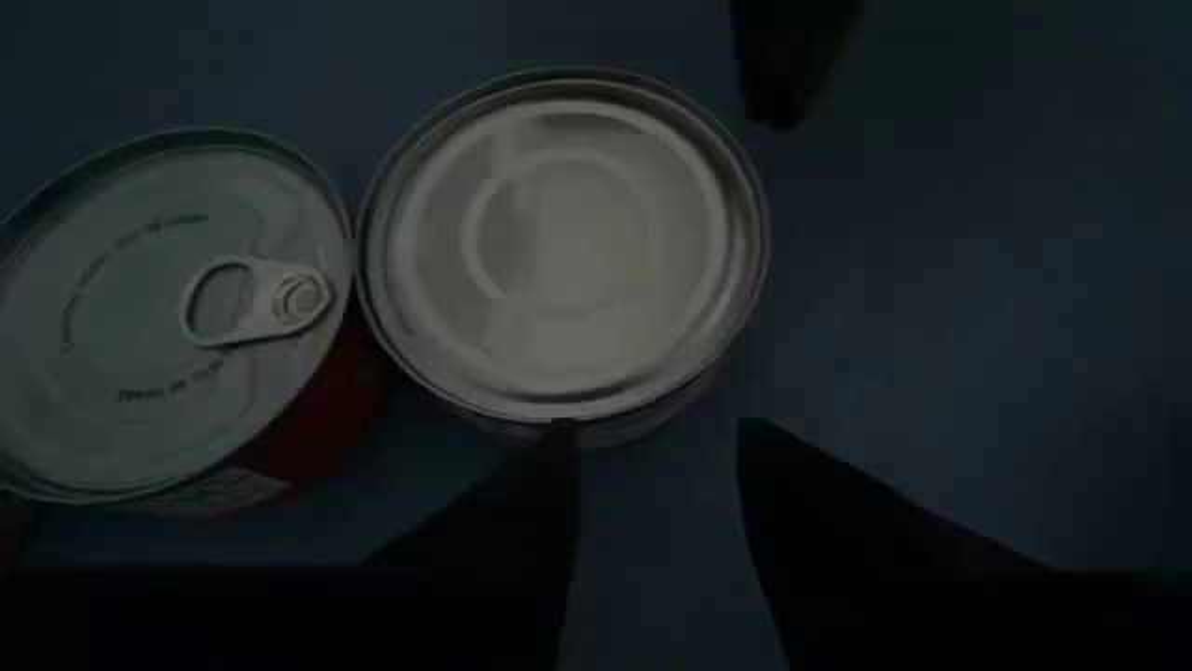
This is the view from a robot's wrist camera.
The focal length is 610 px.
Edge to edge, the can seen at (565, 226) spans 8.3 centimetres.
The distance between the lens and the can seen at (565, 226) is 12.6 centimetres.
